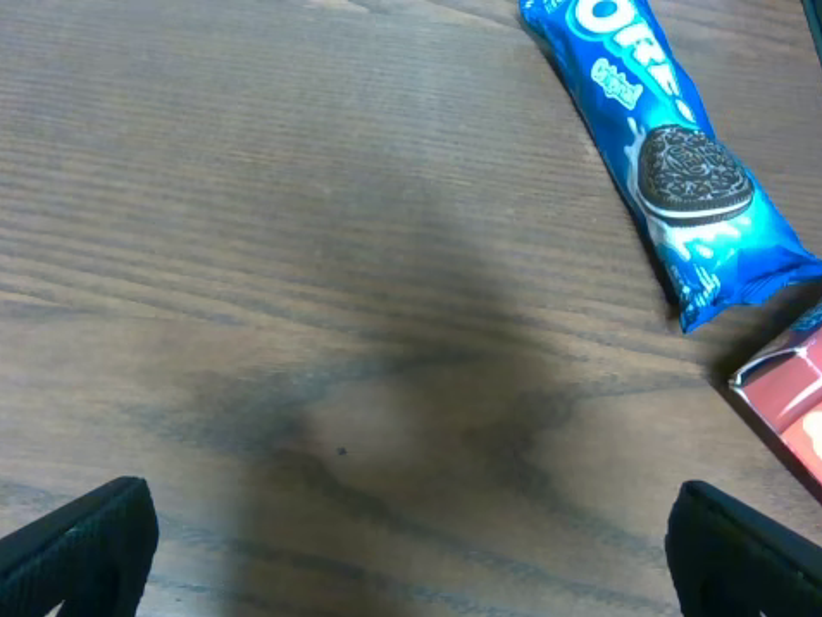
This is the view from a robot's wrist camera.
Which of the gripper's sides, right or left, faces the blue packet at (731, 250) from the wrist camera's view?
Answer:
right
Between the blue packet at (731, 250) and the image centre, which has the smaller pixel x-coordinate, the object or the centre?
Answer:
the centre
